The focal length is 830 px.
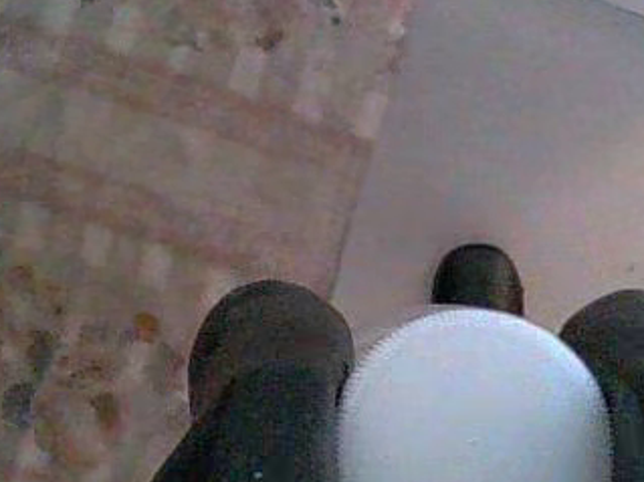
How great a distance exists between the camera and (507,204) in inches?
24.39

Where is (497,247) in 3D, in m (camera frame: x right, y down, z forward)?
(0.135, 0.005, 0.623)

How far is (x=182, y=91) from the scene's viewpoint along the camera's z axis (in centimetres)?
64.1

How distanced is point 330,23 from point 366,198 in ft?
0.434

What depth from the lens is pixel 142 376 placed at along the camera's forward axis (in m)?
0.667

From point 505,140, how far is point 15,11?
38.2cm

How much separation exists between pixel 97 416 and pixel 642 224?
45.5 cm

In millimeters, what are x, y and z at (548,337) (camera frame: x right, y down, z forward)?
(23, 10, 82)

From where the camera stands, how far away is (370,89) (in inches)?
24.57

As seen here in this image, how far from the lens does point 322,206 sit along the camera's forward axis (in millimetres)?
637

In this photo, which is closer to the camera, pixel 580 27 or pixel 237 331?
pixel 237 331

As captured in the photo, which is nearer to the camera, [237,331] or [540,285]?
[237,331]

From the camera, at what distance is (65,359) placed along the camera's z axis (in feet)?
2.210

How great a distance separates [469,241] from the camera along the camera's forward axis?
626 mm

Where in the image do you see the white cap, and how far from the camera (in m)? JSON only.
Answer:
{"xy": [473, 450], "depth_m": 0.079}

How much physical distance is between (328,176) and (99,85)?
0.186m

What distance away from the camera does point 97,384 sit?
0.672 meters

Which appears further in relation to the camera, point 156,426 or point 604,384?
point 156,426
